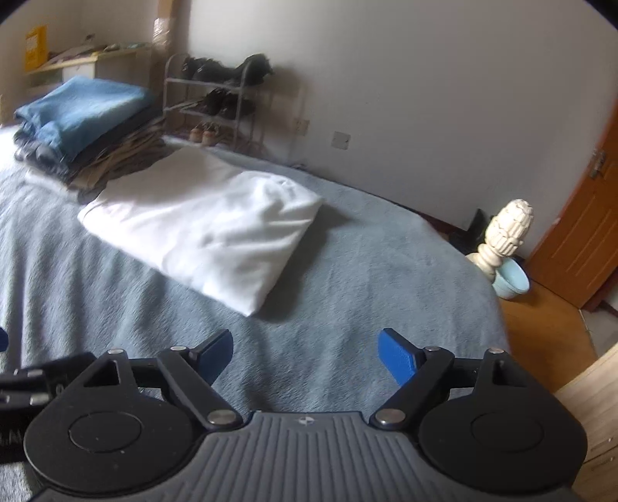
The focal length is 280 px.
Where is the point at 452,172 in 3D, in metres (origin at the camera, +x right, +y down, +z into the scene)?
(0.744, -0.487, 1.318)

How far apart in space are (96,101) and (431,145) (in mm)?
1372

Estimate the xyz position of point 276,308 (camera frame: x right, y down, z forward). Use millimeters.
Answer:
(-34, 45, 309)

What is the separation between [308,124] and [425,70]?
2.105 feet

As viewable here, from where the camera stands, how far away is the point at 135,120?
388 mm

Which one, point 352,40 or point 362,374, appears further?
point 352,40

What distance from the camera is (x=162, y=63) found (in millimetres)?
1111

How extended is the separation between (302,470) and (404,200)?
1593 mm

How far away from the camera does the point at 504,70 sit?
0.880 metres

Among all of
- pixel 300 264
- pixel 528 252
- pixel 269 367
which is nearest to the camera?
pixel 269 367

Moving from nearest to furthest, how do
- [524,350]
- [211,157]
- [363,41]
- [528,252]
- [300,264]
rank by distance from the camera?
[300,264] < [211,157] < [363,41] < [524,350] < [528,252]

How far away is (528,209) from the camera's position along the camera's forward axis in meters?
0.456

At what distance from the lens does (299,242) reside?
0.399 m

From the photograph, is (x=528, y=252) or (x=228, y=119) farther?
(x=528, y=252)

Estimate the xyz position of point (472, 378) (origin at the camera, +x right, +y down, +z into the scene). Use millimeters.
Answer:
(51, 35, 75)

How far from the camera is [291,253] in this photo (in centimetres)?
36.2

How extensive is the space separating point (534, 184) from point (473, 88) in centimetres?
64.9

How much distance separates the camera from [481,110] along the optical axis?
1058mm

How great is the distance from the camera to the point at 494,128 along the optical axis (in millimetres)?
1096

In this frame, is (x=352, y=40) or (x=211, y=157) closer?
(x=211, y=157)

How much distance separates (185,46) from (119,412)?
1721 mm

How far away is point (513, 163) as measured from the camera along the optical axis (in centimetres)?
117.4

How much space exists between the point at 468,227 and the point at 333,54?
1.189m
